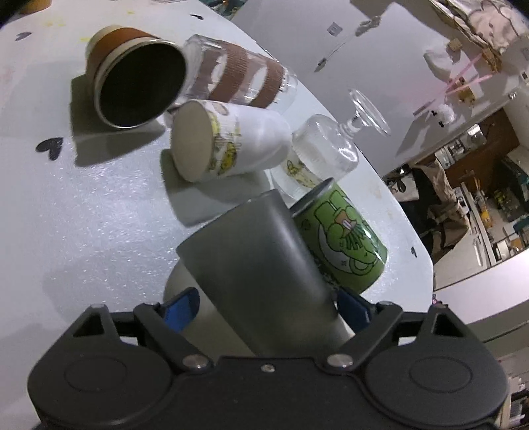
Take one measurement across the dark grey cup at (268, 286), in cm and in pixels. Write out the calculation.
True size ≈ 5.4 cm
Edge pixels: (220, 313), (314, 262)
Size in pixels = √((314 − 220)² + (313 − 262)²) = 107 px
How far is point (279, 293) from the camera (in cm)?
11.1
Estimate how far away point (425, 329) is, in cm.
6.3
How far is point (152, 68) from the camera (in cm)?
15.9
